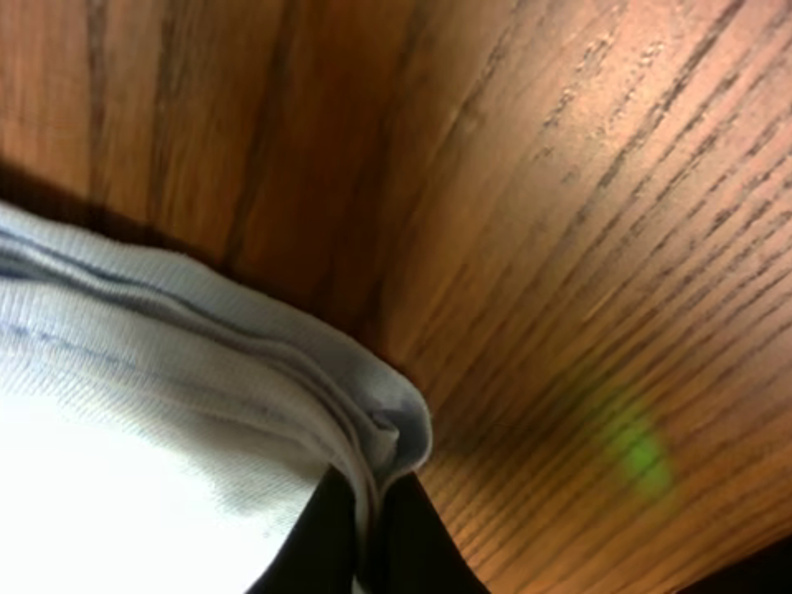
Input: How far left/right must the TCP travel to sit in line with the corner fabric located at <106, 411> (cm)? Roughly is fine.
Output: Left by 4 cm.
